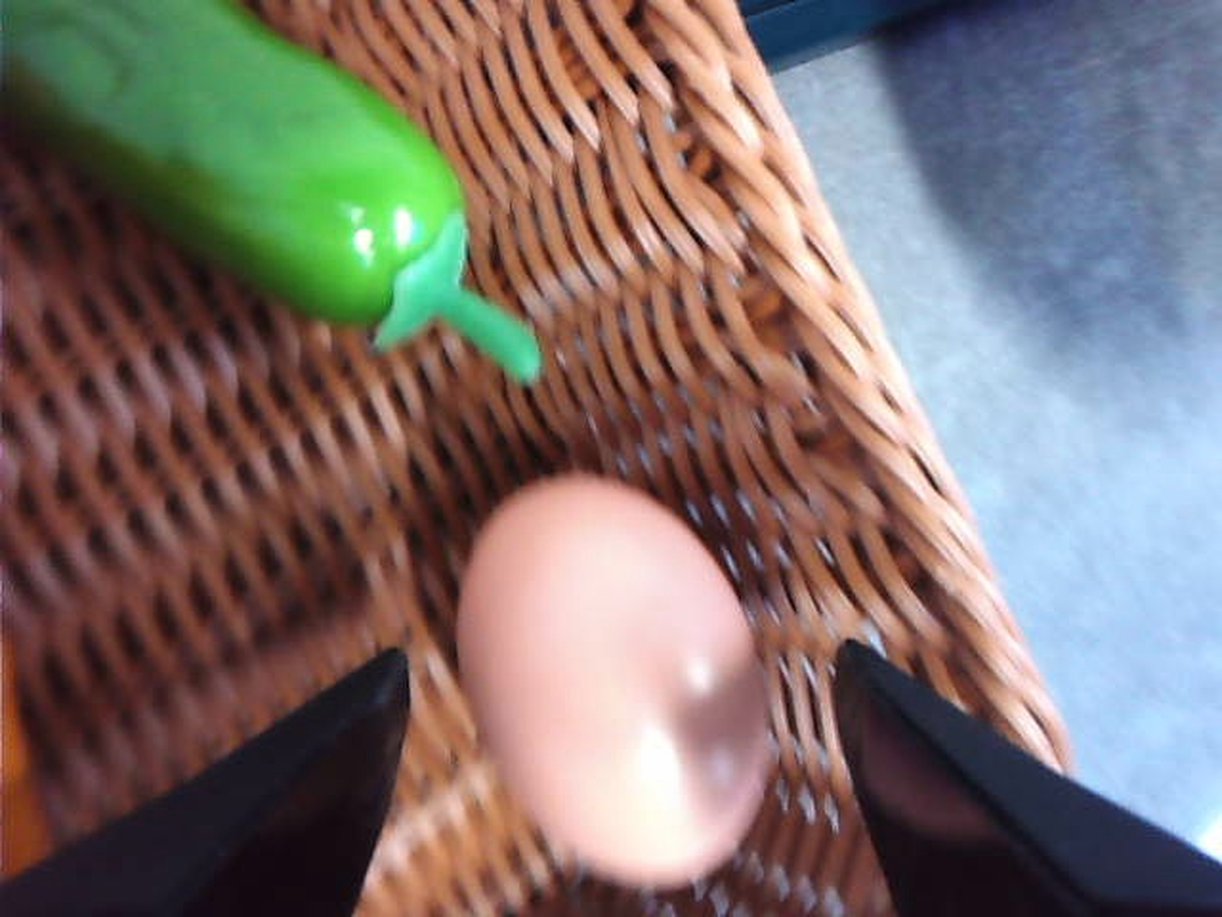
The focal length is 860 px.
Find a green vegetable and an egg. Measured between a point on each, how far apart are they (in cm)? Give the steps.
Green vegetable: at (256, 151), depth ~ 10.9 cm
Egg: at (613, 679), depth ~ 12.0 cm
Offset across the image ~ 8.2 cm
Depth offset = 12.0 - 10.9 = 1.1 cm
Distance = sqrt(offset across the image**2 + depth offset**2) = sqrt(8.2**2 + 1.1**2) = 8.3 cm
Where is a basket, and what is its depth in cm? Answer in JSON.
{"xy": [249, 497], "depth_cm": 13.7}
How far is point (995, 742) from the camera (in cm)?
9.5
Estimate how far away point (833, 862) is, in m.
0.14
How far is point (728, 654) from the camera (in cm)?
12.6
